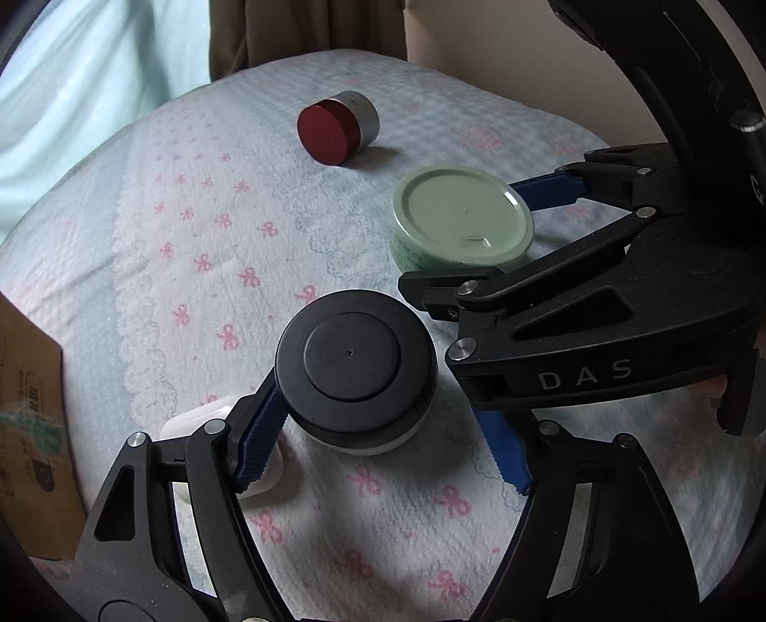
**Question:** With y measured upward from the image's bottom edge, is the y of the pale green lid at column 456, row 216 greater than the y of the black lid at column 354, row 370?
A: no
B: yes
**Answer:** B

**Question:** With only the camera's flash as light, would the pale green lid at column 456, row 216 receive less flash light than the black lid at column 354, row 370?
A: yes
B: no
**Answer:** A

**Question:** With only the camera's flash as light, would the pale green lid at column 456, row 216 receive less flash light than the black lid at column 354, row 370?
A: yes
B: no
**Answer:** A

